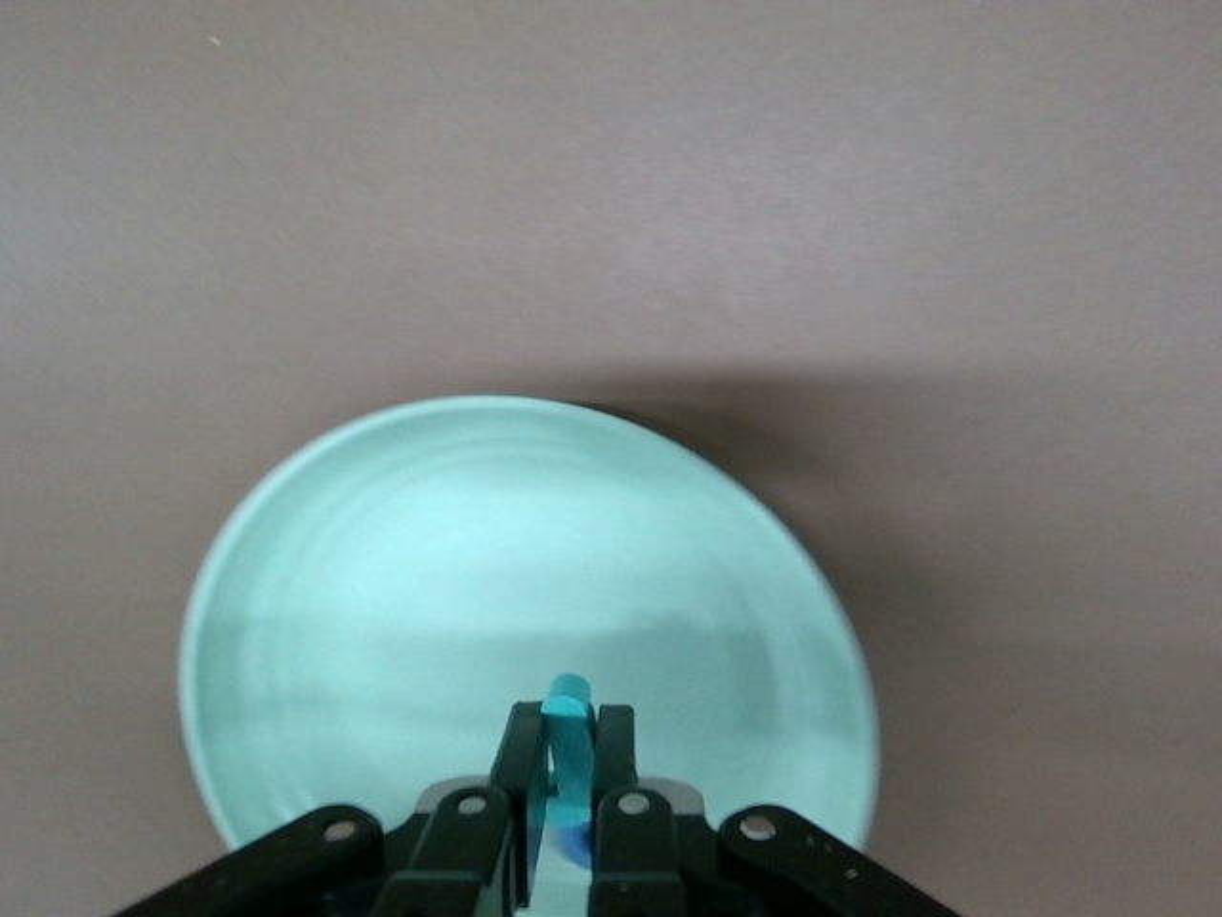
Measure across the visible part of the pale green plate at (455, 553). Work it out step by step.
Actual span ≈ 17.9 cm
Edge pixels: (188, 621), (846, 621)
Apparent span = 846 − 188 = 658 px
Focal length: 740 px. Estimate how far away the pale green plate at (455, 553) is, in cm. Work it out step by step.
Depth = focal length × actual span ÷ apparent span = 740 × 17.9 ÷ 658 = 20.1 cm
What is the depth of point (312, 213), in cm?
20.6
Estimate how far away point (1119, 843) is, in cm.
21.7
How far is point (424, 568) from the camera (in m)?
0.221
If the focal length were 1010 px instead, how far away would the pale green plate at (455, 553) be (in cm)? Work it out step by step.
Depth = focal length × actual span ÷ apparent span = 1010 × 17.9 ÷ 658 = 27.5 cm
